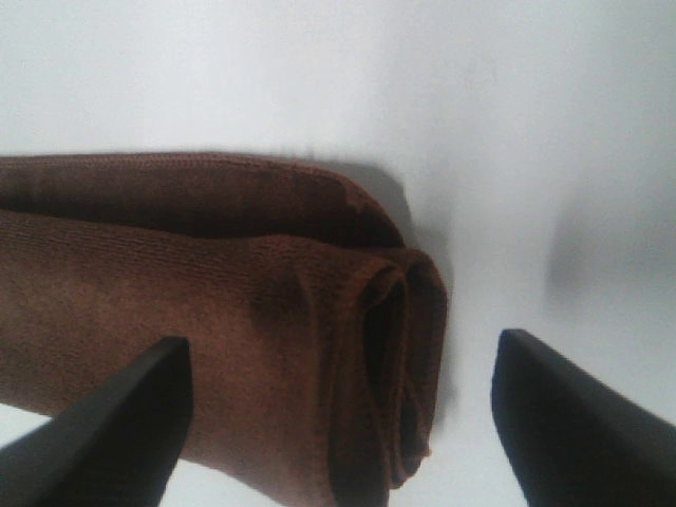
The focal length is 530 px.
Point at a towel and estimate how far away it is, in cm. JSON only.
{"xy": [266, 261], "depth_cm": 14.4}
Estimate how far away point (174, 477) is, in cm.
22.9
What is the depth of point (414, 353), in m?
0.161
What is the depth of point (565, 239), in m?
0.152
